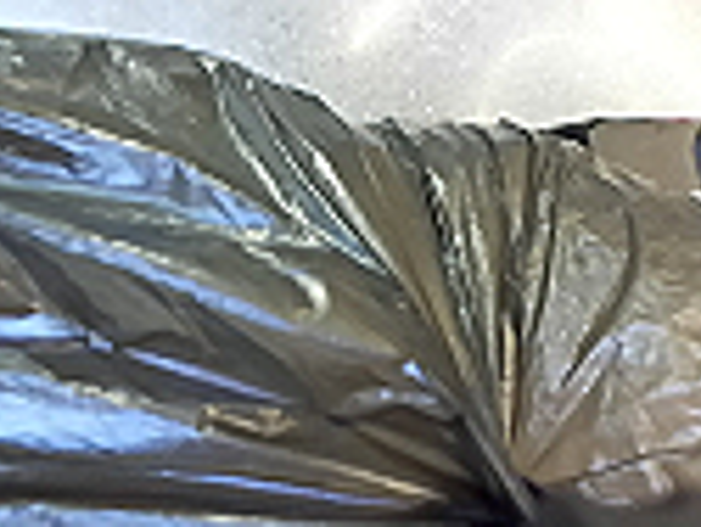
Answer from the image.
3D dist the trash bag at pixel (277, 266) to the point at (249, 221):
0.7 inches
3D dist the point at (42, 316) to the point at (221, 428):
2.2 inches
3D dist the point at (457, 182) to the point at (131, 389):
4.0 inches
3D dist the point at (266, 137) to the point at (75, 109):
2.2 inches
